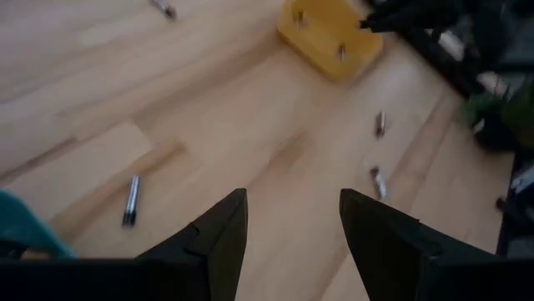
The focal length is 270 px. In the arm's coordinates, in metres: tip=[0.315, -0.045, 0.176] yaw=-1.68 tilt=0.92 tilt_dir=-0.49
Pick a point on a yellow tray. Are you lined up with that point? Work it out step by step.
Yellow tray: pixel (331, 33)
Going straight down, the gripper lands at: (197, 253)
Offset right in the picture ≈ 0.180 m
Offset up in the picture ≈ 0.361 m
Picture right, in the arm's axes = (cos(yaw), sin(yaw)) = (cos(-1.68), sin(-1.68)) = (-0.109, -0.994)
Picture up, in the arm's axes = (-sin(yaw), cos(yaw)) = (0.994, -0.109)
Move = offset right * picture right + offset up * picture up = 0.180 * (-0.109, -0.994) + 0.361 * (0.994, -0.109) = (0.339, -0.218) m
Target = tip + move = (0.315, -0.045) + (0.339, -0.218) = (0.654, -0.263) m
Distance to move = sqrt(0.339^2 + (-0.218)^2) = 0.403 m
Lined up (within 0.02 m)? 0.403 >= 0.02, so no
